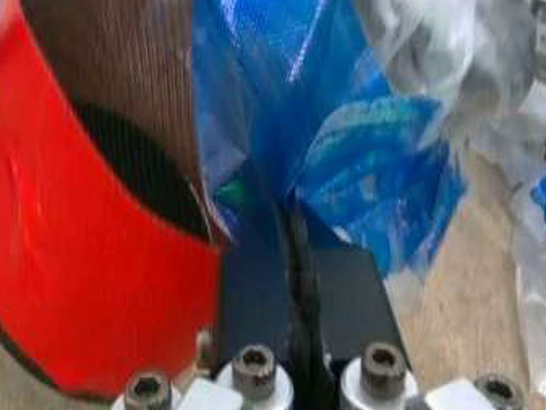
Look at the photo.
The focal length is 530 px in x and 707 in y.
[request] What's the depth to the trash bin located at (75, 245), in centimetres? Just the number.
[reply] 23.3
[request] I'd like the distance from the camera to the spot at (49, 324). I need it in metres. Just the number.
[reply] 0.265
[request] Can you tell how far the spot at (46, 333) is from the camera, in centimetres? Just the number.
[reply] 27.0
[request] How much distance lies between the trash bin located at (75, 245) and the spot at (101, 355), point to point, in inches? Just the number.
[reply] 2.1
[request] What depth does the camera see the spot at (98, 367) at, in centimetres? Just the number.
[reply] 27.1
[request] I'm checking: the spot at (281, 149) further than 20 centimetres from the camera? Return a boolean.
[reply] false
